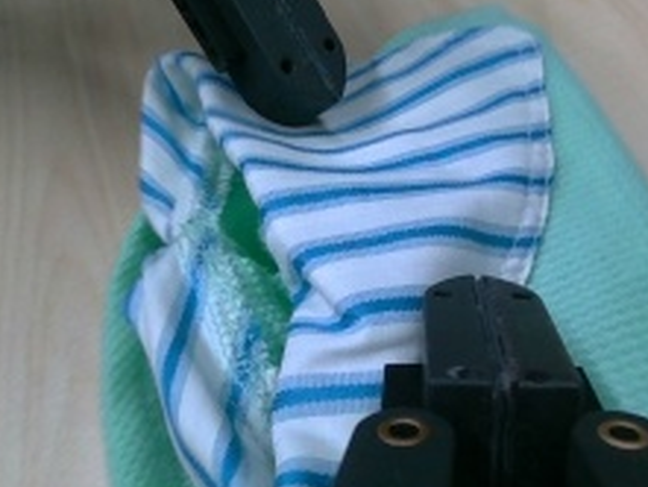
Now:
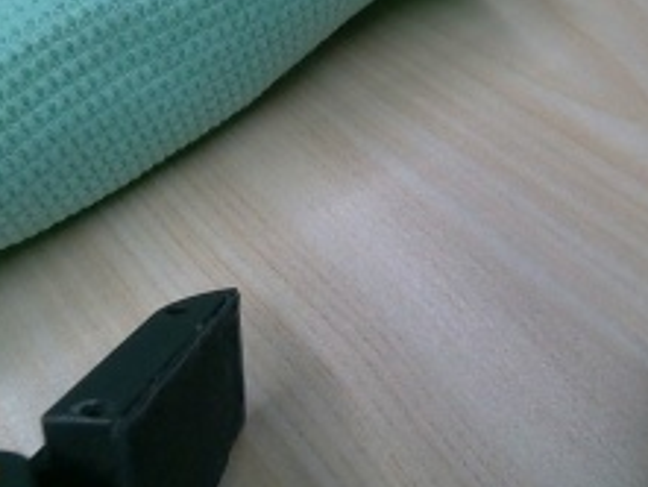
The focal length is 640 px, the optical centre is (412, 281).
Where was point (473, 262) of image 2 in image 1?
out of view
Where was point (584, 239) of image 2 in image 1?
out of view
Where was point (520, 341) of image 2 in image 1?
out of view
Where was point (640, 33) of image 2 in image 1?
out of view
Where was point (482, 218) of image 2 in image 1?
out of view
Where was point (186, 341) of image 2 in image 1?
on the gripper
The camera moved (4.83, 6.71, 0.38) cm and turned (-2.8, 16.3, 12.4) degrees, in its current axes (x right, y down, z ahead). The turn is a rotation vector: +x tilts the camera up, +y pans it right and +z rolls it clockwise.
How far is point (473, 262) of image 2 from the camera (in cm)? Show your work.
Match in image 1: out of view, so can't triangulate
Depth ≈ 11.8 cm
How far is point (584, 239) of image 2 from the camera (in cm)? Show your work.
Match in image 1: out of view, so can't triangulate
Depth ≈ 12.0 cm
